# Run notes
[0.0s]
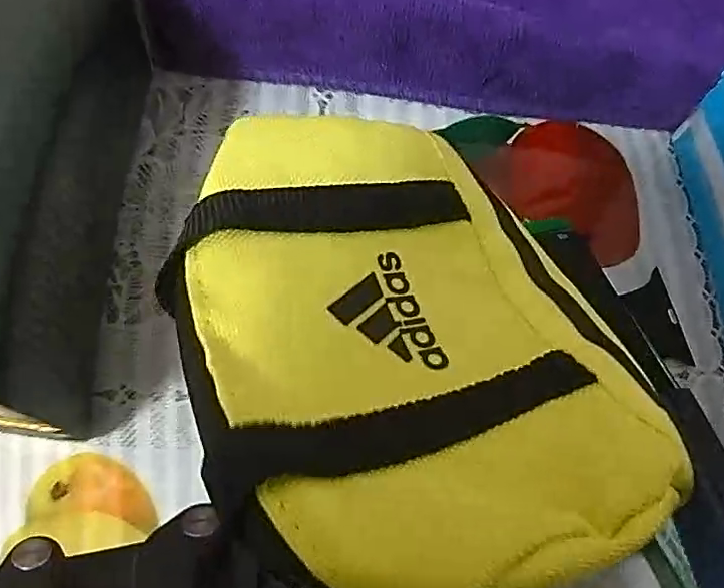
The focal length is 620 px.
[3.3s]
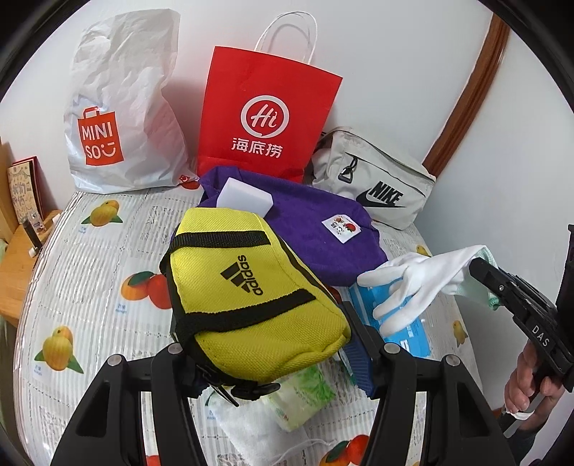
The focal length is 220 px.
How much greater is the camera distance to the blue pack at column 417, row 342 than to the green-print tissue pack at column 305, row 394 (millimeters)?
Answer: 54
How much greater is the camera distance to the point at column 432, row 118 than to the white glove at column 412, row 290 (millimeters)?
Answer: 326
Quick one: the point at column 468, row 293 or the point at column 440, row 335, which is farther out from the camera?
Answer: point at column 440, row 335
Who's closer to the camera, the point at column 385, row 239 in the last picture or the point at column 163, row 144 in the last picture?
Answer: point at column 163, row 144 in the last picture
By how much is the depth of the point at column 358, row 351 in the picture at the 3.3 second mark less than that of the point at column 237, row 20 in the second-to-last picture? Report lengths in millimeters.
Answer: 86
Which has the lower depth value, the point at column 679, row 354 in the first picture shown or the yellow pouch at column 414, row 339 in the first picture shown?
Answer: yellow pouch at column 414, row 339 in the first picture shown
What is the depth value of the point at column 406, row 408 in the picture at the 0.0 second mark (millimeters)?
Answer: 94
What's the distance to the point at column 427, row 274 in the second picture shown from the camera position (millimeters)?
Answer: 159
